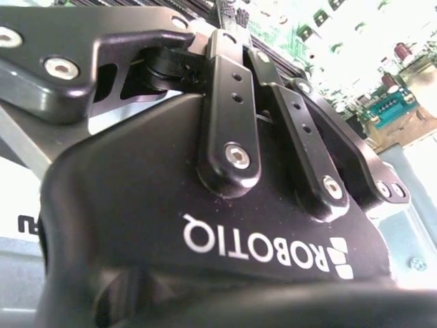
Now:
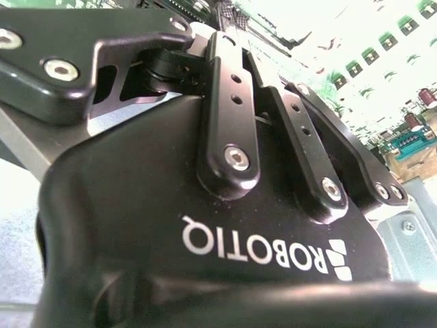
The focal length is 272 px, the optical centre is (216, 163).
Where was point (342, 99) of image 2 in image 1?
[312, 56]
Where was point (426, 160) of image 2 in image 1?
[406, 125]
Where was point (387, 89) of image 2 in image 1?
[359, 43]
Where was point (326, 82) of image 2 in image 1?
[292, 34]
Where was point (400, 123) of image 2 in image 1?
[378, 85]
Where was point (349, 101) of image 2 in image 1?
[319, 58]
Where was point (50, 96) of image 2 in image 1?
moved
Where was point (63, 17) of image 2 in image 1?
moved
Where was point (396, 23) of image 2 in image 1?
out of view
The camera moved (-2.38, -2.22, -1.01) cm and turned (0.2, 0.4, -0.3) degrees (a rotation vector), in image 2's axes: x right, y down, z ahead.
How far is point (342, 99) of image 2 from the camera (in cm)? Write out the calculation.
In image 1: (312, 56)
Lens distortion: small
Without the rotation = (312, 56) rotated by (-0.2, -0.4, 0.3) degrees = (310, 58)
Parallax in y = 58 - 99 = -41 px
Pixels from centre = 58 - 163 = -105 px
Depth = (focal length × move down - pixels from centre × move ahead) / parallax = (272 × (-2.22) - (-105) × (-1.01)) / (-41) = (-603.84 - 106.05) / (-41) = -709.89 / (-41) = 17.3 cm
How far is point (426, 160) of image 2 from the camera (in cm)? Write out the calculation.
In image 1: (406, 125)
Lens distortion: small
Without the rotation = (406, 125) rotated by (-0.2, -0.4, 0.3) degrees = (403, 127)
Parallax in y = 127 - 160 = -33 px
Pixels from centre = 127 - 163 = -36 px
Depth = (focal length × move down - pixels from centre × move ahead) / parallax = (272 × (-2.22) - (-36) × (-1.01)) / (-33) = (-603.84 - 36.36) / (-33) = -640.2 / (-33) = 19.4 cm
